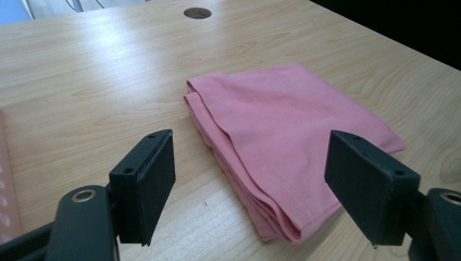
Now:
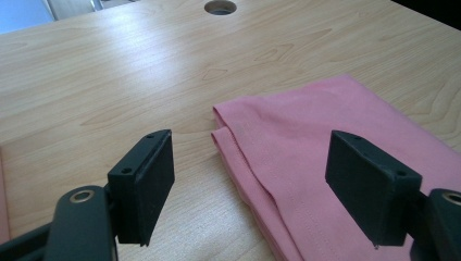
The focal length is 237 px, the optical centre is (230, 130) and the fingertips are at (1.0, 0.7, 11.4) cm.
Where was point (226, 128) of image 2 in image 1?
[196, 93]
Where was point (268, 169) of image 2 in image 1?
[227, 120]
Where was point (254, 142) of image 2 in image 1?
[218, 103]
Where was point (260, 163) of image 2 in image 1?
[221, 116]
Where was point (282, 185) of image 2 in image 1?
[237, 129]
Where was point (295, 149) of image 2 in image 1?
[250, 109]
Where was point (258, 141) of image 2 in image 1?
[221, 103]
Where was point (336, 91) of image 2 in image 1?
[287, 73]
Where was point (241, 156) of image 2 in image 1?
[207, 111]
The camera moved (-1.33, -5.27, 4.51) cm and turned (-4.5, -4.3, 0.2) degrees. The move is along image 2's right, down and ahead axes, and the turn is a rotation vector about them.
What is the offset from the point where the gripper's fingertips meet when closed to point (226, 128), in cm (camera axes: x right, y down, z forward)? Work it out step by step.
Match in image 1: (196, 93)
Lens distortion: small
Corrected for the turn = (196, 93) rotated by (4.5, 4.3, -0.2) degrees = (213, 74)
Disparity in y = 74 - 128 = -54 px
Pixels from centre = 74 - 130 = -56 px
Depth = (focal length * move down - pixels from centre * move ahead) / disparity = (237 * (-5.27) - (-56) * 4.51) / (-54) = (-1248.99 - (-252.56)) / (-54) = -996.43 / (-54) = 18.5 cm
Right of the camera = (x - centre x) * depth / focal length = (226 - 230) * 18.5 / 237 = -0.3 cm
Down from the camera = (y - centre y) * depth / focal length = (128 - 130) * 18.5 / 237 = -0.2 cm
Offset = (right, down, depth) - fingertips = (-0.3, -0.2, 18.5) - (1.0, 0.7, 11.4) = (-1.3, -0.9, 7.1) cm
Between the fingers? no
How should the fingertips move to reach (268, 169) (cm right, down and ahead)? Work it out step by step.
Match in image 1: (227, 120)
Lens distortion: small
Corrected for the turn = (227, 120) rotated by (4.5, 4.3, -0.2) degrees = (245, 101)
Disparity in y = 101 - 169 = -68 px
Pixels from centre = 101 - 130 = -29 px
Depth = (focal length * move down - pixels from centre * move ahead) / disparity = (237 * (-5.27) - (-29) * 4.51) / (-68) = (-1248.99 - (-130.79)) / (-68) = -1118.2 / (-68) = 16.4 cm
Right of the camera = (x - centre x) * depth / focal length = (268 - 230) * 16.4 / 237 = 2.6 cm
Down from the camera = (y - centre y) * depth / focal length = (169 - 130) * 16.4 / 237 = 2.7 cm
Offset = (right, down, depth) - fingertips = (2.6, 2.7, 16.4) - (1.0, 0.7, 11.4) = (1.6, 2.0, 5.0) cm
Between the fingers? no
